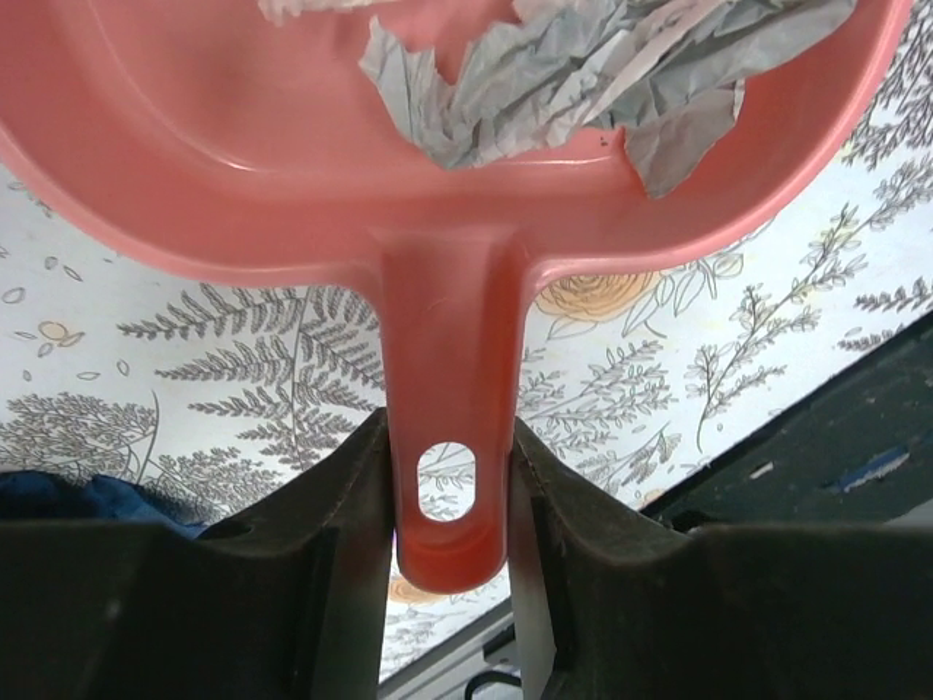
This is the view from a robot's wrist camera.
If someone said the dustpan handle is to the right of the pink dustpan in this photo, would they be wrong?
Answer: no
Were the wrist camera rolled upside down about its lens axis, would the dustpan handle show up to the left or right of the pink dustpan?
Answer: left
